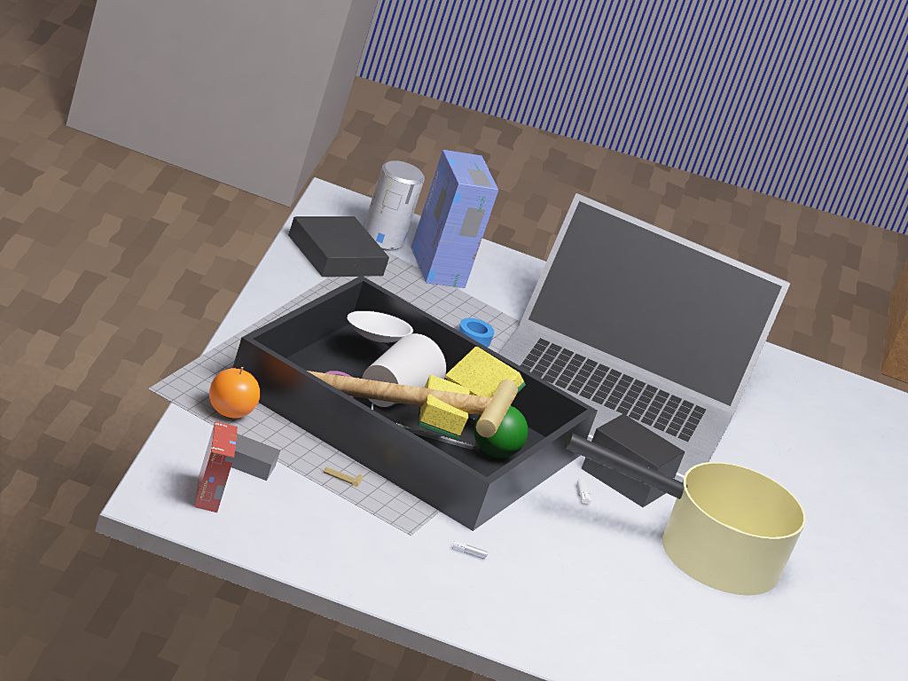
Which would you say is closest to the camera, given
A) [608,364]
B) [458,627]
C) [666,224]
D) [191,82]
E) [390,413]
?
[458,627]

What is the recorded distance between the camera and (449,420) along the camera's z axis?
3.65 meters

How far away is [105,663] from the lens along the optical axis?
4621mm

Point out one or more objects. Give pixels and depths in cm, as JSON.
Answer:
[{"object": "hammer", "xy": [418, 396], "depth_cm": 366.5}, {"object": "battery", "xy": [470, 550], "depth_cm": 353.1}]

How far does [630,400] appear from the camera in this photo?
3.98 metres

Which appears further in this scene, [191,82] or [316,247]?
[191,82]

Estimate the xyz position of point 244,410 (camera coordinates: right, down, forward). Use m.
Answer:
(-0.273, 0.092, 3.624)

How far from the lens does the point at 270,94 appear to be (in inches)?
239.93

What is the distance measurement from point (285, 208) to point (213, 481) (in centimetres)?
281.3

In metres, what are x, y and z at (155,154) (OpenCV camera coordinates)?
(-0.667, -0.415, 6.215)

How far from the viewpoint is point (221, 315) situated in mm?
5715

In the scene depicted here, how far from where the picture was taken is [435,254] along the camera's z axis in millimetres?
4102

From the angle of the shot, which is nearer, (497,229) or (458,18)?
(497,229)

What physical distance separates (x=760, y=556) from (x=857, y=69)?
11.258 feet

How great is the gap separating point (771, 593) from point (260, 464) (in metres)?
0.70

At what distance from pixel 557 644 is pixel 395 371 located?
0.49 m

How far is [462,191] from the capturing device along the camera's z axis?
13.294 ft

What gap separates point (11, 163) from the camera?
601.0 cm
